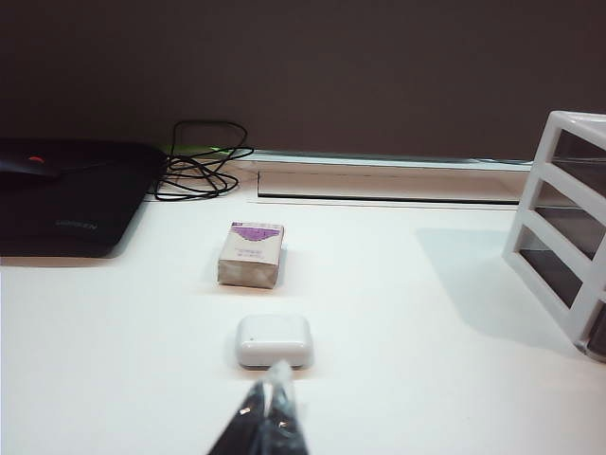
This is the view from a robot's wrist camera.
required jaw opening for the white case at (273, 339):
35 mm.
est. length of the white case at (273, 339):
55 mm.
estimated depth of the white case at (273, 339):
314 mm.
